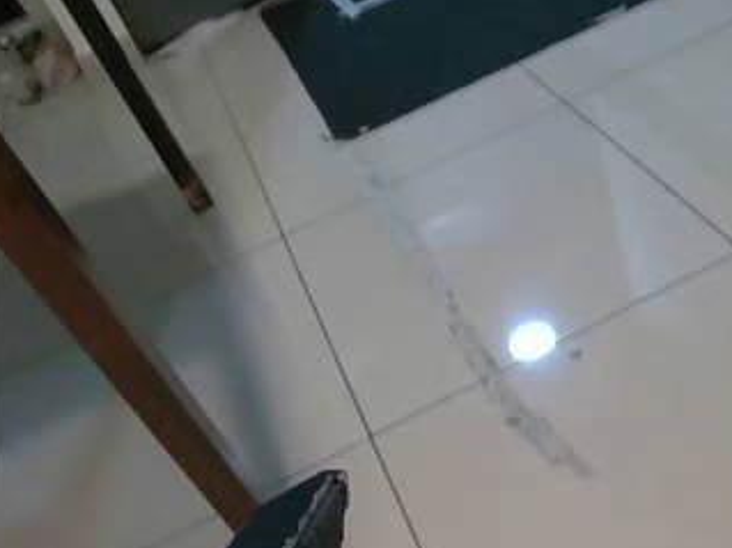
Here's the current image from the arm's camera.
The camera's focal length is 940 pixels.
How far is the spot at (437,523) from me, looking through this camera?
~104.4 centimetres
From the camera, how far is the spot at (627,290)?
~121.6 centimetres
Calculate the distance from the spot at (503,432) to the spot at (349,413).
~22.4 centimetres
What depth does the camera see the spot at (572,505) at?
~99.2 centimetres
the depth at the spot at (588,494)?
~99.5 centimetres
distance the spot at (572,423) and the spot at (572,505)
~12.0 centimetres
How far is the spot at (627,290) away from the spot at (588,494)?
~32.9 centimetres
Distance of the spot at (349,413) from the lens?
~123.4 centimetres
